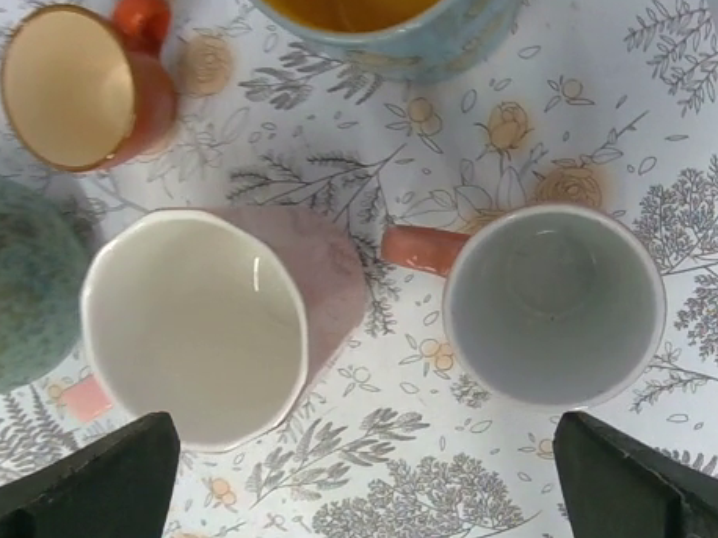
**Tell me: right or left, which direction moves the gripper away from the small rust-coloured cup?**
right

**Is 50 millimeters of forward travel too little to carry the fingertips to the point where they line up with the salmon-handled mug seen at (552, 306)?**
yes

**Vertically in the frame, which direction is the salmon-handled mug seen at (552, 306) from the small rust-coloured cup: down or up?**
down

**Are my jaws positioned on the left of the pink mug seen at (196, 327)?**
no

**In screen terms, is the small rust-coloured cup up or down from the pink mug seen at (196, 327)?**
up

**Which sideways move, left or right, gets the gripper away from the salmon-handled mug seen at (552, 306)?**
left

